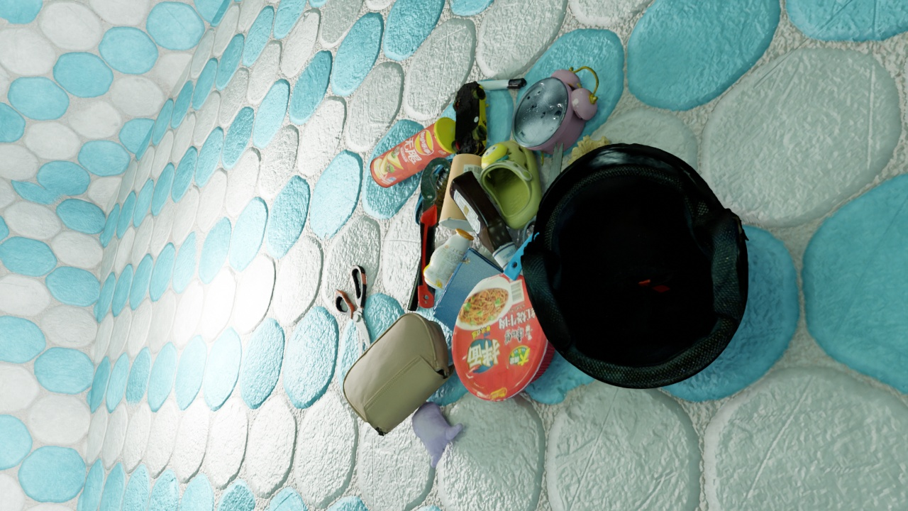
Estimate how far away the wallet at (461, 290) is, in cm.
107.3
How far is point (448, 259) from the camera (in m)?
1.09
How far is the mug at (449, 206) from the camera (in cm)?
112.7
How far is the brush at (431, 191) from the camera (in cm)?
121.2
